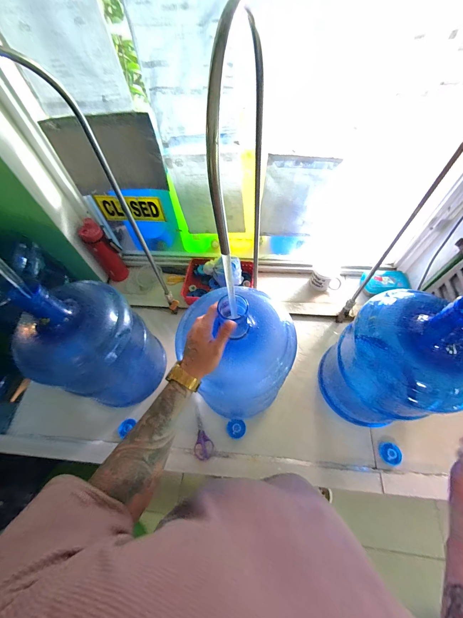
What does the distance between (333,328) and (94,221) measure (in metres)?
0.92

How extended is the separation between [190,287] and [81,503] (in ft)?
2.51

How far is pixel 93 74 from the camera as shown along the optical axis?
572mm

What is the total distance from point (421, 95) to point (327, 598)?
0.85 m

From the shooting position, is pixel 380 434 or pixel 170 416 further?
pixel 380 434

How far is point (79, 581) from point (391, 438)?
2.717 ft

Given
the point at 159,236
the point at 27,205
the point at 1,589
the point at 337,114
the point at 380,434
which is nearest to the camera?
the point at 1,589

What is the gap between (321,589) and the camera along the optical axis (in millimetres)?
222

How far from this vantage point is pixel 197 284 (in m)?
1.02

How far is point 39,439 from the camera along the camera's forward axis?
0.77 metres

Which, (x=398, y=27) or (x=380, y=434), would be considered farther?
(x=380, y=434)

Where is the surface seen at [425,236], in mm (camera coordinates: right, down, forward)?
(644, -242, 846)

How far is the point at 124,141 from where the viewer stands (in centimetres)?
71.3

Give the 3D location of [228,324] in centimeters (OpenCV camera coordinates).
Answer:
(-0.4, 2.6, 42.2)

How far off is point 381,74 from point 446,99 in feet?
0.49

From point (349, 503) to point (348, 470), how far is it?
83.4 centimetres

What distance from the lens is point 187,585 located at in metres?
0.19

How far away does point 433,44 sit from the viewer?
0.49 m

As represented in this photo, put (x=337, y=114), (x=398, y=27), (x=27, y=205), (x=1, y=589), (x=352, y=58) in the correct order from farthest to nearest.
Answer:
(x=27, y=205), (x=337, y=114), (x=352, y=58), (x=398, y=27), (x=1, y=589)

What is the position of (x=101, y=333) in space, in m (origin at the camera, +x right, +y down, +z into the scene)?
(-0.272, 0.052, 0.533)

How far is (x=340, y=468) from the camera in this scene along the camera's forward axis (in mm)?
694

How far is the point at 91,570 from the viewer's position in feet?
0.66

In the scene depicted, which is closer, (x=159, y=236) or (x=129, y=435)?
(x=129, y=435)
